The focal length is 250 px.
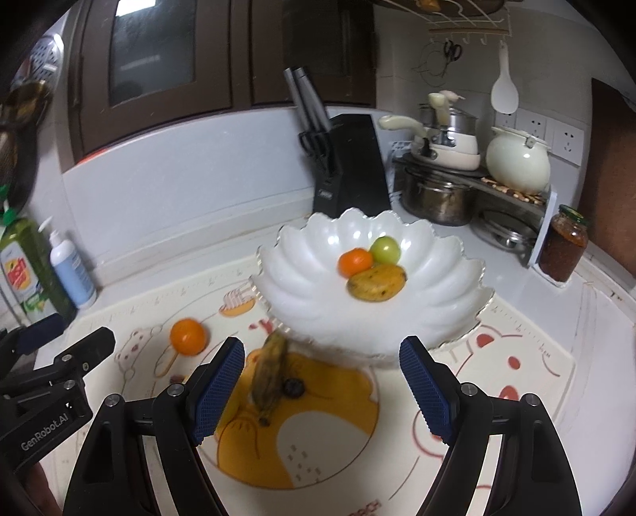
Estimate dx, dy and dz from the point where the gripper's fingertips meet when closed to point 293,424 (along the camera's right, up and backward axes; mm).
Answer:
(-26, -101, -61)

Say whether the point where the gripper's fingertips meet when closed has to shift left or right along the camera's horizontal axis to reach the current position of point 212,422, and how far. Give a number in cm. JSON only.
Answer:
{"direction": "left", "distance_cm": 4.2}

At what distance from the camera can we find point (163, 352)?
24.8 centimetres

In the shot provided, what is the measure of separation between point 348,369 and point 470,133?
1.779ft

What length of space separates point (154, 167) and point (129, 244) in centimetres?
15.7

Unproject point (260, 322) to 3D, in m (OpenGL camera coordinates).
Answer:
(-0.076, -0.061, -0.296)

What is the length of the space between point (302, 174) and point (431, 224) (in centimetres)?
31.7

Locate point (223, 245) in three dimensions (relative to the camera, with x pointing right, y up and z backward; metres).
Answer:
(-0.192, 0.054, -0.455)

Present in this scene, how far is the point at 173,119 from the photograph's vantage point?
0.35 meters

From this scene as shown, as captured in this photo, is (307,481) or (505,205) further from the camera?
(505,205)

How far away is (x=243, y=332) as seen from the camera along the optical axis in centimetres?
28.1

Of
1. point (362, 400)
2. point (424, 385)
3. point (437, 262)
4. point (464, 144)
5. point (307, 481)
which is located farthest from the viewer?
point (464, 144)

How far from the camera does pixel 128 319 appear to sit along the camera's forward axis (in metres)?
0.29

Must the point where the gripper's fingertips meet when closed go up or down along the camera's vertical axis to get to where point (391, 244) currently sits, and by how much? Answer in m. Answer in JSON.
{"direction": "up", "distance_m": 0.077}

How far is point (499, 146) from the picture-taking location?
1.168ft

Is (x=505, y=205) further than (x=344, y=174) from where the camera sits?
Yes

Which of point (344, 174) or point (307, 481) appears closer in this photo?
point (307, 481)

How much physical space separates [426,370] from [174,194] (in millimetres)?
471

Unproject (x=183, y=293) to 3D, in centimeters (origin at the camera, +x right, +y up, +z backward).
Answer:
(-21.7, -3.2, -34.2)

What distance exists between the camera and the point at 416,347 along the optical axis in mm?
99

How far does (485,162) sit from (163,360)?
734mm

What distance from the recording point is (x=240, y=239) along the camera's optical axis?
473mm

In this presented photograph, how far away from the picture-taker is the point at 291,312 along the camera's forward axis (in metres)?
0.28

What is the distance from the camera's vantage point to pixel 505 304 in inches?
11.81

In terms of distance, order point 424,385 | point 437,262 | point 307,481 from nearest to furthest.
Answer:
1. point 424,385
2. point 307,481
3. point 437,262

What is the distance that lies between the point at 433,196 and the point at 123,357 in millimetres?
640

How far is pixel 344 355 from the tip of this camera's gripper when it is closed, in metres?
0.05
